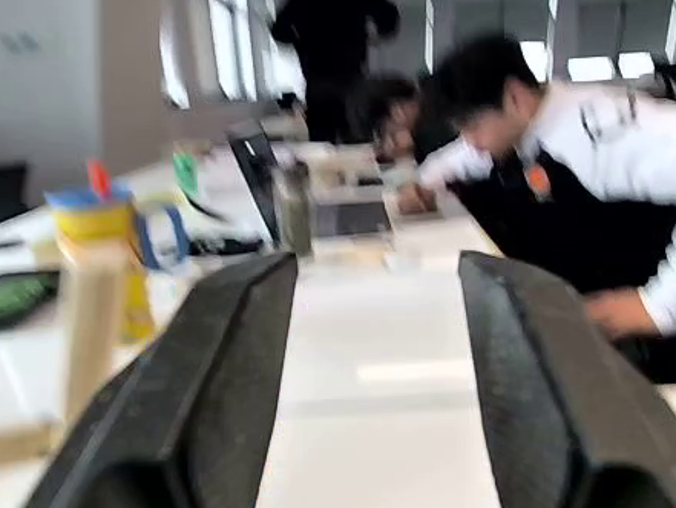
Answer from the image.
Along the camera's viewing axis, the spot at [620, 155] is 82.9 cm out.
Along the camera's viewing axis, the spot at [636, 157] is 81.3 cm out.
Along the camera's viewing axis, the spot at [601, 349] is 6.0 cm out.
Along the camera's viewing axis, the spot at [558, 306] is 6.6 cm out.
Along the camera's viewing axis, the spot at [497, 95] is 90.7 cm out.
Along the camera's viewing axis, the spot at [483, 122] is 92.4 cm out.
